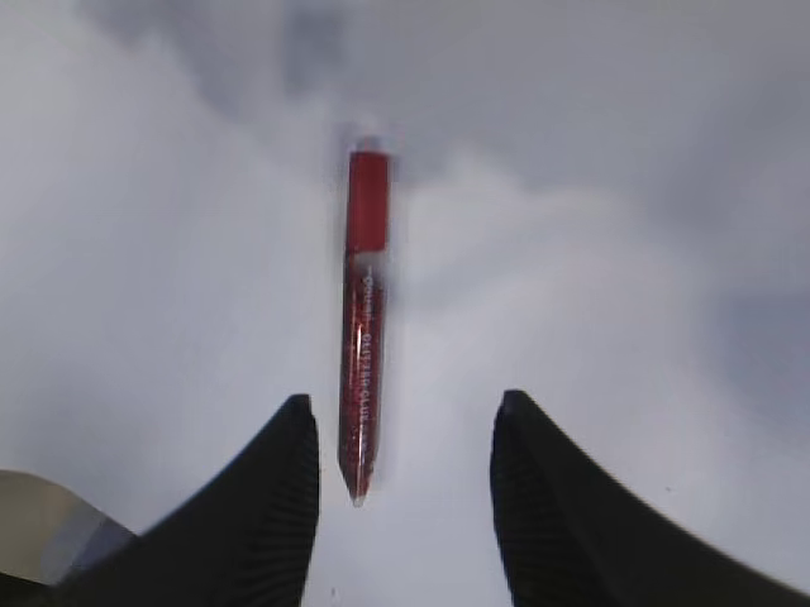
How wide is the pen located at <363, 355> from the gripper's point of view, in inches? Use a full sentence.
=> Width-wise, the pen located at <363, 355> comes in at 0.6 in.
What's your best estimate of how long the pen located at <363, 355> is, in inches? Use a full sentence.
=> The true length of the pen located at <363, 355>, not its pixel size, is 5.3 in.
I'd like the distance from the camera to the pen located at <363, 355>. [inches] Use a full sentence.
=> From the viewpoint of this photo, the pen located at <363, 355> is 8.6 in away.
